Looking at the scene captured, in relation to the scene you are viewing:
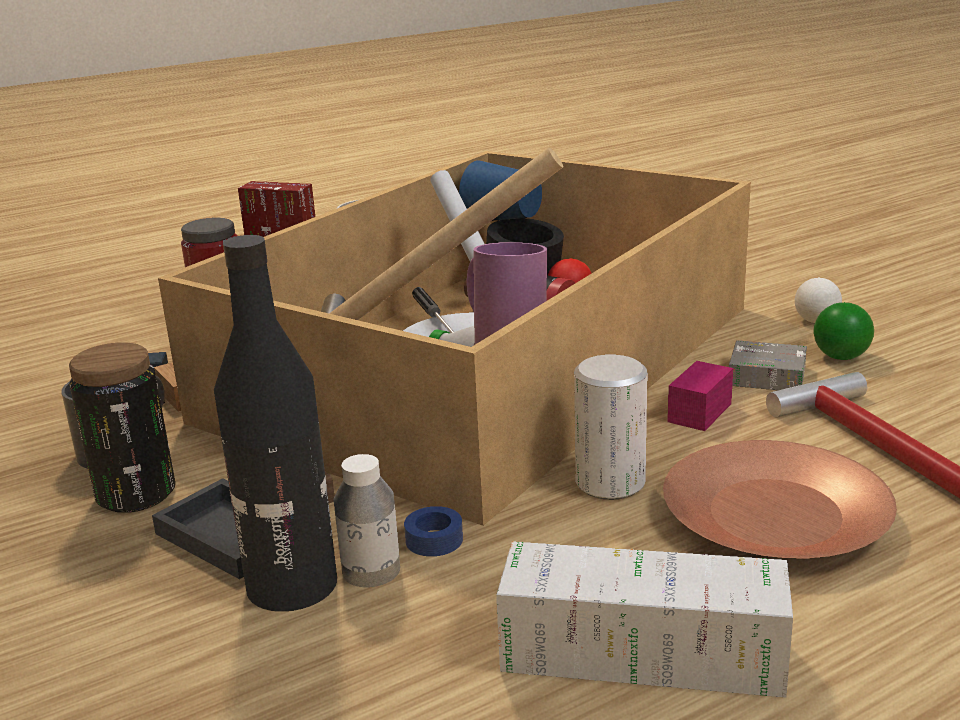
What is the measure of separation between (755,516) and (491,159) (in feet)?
2.501

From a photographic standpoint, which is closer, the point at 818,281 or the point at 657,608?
the point at 657,608

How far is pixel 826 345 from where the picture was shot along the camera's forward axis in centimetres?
125.1

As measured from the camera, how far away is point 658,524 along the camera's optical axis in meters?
0.976

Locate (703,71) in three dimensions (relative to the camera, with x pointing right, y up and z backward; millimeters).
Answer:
(620, 800, -3037)

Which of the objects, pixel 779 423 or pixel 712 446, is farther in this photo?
pixel 779 423

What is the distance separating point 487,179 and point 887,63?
6.534ft

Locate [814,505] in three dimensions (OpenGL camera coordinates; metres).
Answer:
(0.301, -0.131, -0.985)

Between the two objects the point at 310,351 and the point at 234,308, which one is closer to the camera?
the point at 234,308

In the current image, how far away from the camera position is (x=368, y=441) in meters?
1.035

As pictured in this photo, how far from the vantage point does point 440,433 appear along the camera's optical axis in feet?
3.201

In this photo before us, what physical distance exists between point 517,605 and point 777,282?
2.876 feet

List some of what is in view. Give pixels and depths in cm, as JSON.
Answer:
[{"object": "box", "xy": [767, 365], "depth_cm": 120.5}, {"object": "ball", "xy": [843, 331], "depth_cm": 123.4}]

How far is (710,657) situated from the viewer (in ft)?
2.510

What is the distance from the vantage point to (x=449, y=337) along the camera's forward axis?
119.5cm

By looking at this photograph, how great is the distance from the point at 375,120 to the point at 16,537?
1.801 metres

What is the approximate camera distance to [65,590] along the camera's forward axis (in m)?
0.926

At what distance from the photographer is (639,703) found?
2.525 feet
